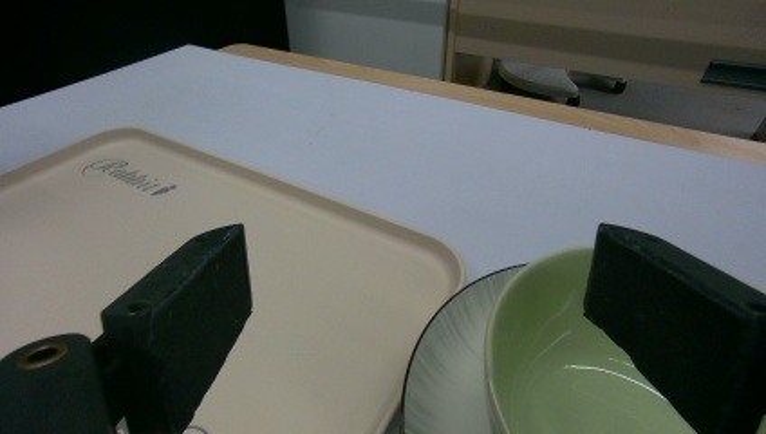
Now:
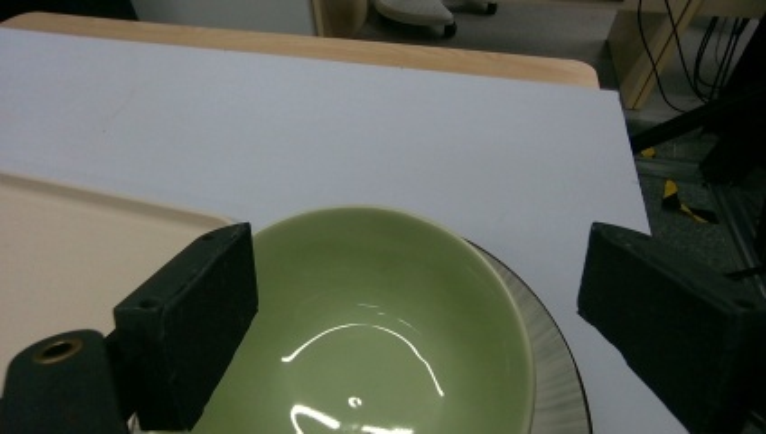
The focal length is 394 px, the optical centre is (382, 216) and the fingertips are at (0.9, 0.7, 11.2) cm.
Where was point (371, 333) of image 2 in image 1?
[602, 377]
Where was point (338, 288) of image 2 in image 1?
[583, 326]
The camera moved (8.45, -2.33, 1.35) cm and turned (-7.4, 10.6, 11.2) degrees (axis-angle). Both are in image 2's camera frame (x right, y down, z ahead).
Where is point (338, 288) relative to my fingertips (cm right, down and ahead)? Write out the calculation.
Match in image 1: (583, 326)
Lens distortion: small
With the camera's turn undone = (583, 326) rotated by (7.4, -10.6, -11.2) degrees = (506, 237)
Shift in x = 506 − 338 = 168 px
Pixels from centre = 506 − 382 = 124 px
Depth = (focal length × move right − pixels from centre × move ahead) ÷ shift = (394 × 8.45 − 124 × 1.35) ÷ 168 = (3329.3 − 167.4) ÷ 168 = 3161.9 ÷ 168 = 18.8 cm
Right of the camera = (x − centre x) × depth ÷ focal length = (338 − 382) × 18.8 ÷ 394 = -2.1 cm
Down from the camera = (y − centre y) × depth ÷ focal length = (288 − 216) × 18.8 ÷ 394 = 3.4 cm
Offset = (right, down, depth) − fingertips = (-2.1, 3.4, 18.8) − (0.9, 0.7, 11.2) = (-3.0, 2.7, 7.6) cm
Would closing now pinch that exact spot? no
